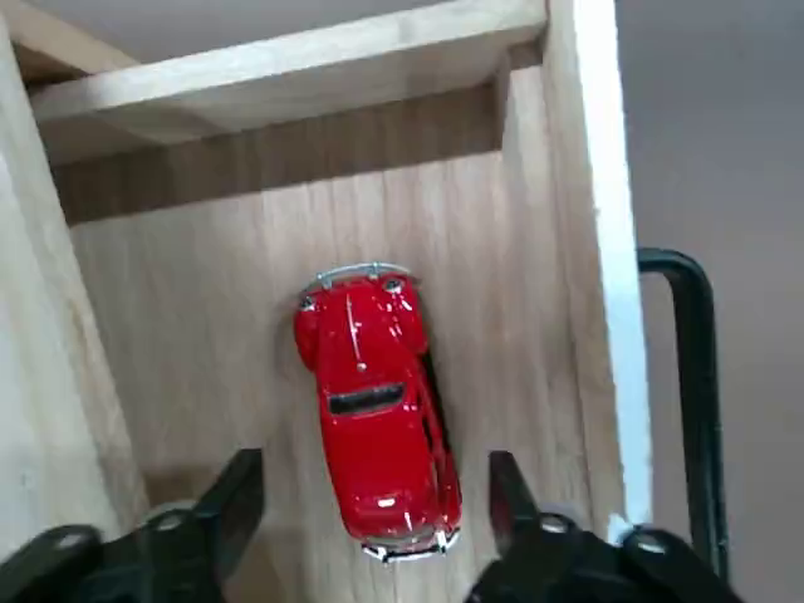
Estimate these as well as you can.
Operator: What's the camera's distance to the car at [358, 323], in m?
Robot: 0.175m
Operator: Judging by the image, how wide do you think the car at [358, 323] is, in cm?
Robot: 4.6cm
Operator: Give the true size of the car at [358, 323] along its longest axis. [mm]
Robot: 117mm
